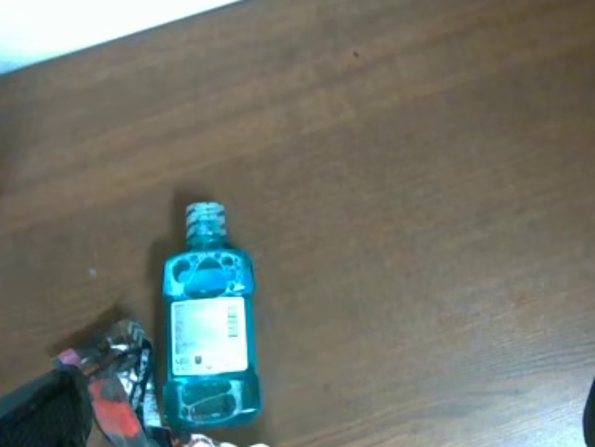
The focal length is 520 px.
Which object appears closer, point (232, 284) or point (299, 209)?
point (232, 284)

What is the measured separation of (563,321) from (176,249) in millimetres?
341

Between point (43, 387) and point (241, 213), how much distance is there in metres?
0.379

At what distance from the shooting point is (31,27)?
1.498 ft

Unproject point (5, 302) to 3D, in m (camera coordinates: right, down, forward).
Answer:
(-0.250, 0.068, 0.464)

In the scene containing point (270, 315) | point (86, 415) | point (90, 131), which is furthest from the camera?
point (90, 131)

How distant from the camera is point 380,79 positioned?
0.477m

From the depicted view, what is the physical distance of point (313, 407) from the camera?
433 mm

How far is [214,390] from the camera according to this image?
40.5 cm

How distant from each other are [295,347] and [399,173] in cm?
17.7

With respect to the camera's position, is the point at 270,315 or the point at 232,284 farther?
the point at 270,315

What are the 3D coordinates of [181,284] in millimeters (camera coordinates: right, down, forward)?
(-92, 49, 422)

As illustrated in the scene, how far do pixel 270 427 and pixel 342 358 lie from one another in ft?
0.264

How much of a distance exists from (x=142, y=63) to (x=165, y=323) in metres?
0.242

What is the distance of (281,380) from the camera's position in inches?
17.26

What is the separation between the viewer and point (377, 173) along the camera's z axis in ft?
1.517

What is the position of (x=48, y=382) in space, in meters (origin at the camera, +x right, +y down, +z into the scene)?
(-0.041, 0.026, 0.088)

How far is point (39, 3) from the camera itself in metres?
0.433

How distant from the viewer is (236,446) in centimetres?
43.1

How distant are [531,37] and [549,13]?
3.2 centimetres

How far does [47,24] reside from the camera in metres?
0.458

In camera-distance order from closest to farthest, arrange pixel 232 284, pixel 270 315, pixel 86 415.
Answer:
1. pixel 86 415
2. pixel 232 284
3. pixel 270 315

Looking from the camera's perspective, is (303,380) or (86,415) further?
(303,380)
